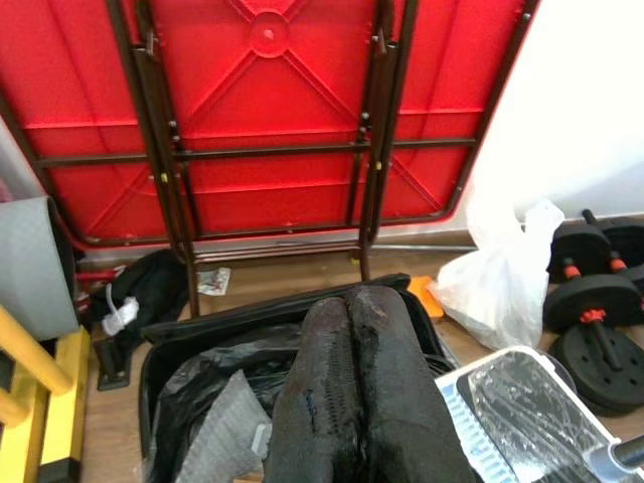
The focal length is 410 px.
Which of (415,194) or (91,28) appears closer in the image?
(91,28)

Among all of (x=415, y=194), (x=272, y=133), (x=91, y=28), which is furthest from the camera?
(x=415, y=194)

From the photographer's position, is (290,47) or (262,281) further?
(262,281)

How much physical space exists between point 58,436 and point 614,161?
142.4cm

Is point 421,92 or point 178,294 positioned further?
point 178,294

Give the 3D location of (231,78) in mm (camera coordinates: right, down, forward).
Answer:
(-149, -260, 661)

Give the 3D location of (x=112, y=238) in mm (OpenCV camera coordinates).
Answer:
(-448, -1, 864)

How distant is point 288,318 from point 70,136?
0.481 meters

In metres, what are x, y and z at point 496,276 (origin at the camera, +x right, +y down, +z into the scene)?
(0.396, 0.084, 0.940)

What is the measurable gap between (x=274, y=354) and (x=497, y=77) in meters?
0.635

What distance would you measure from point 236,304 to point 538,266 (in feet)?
2.344

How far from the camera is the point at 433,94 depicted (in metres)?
0.760

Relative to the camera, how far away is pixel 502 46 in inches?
28.22

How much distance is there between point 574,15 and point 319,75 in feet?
1.666

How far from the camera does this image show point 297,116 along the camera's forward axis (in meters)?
0.736

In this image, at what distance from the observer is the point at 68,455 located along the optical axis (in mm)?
744

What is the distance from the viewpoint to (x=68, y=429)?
0.772 meters

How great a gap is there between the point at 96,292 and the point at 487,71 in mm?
953

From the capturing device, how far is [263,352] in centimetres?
63.7

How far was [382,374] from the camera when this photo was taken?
0.219ft

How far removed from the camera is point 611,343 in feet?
2.994

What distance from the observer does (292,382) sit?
7.2 centimetres

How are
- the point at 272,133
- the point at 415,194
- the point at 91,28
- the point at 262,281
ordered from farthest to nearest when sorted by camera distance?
the point at 262,281 → the point at 415,194 → the point at 272,133 → the point at 91,28
